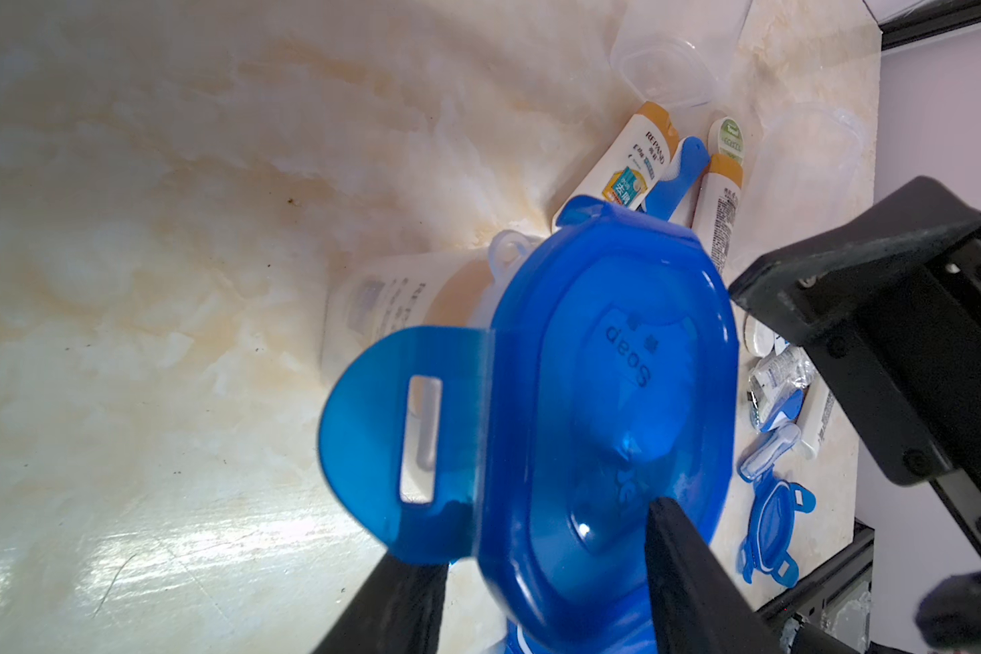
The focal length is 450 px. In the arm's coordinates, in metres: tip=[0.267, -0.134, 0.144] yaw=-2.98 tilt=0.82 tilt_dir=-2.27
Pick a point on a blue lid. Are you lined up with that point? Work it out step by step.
Blue lid: at (602, 417)
Where the gripper would land, going straight down: (542, 527)
Offset right in the image ≈ 0.008 m
Offset up in the image ≈ 0.023 m
Image right, in the arm's axes = (cos(yaw), sin(yaw)) = (cos(-2.98), sin(-2.98)) = (-0.987, -0.161)
Image up, in the arm's axes = (-sin(yaw), cos(yaw)) = (0.161, -0.987)
Move = offset right × image right + offset up × image up = 0.008 × (-0.987, -0.161) + 0.023 × (0.161, -0.987) = (-0.004, -0.024) m
New position = tip + move = (0.267, -0.134) + (-0.004, -0.024) = (0.263, -0.158) m
Length of the move = √((-0.004)² + (-0.024)²) = 0.024 m
Lined up (within 0.02 m)? 0.024 ≥ 0.02, so no
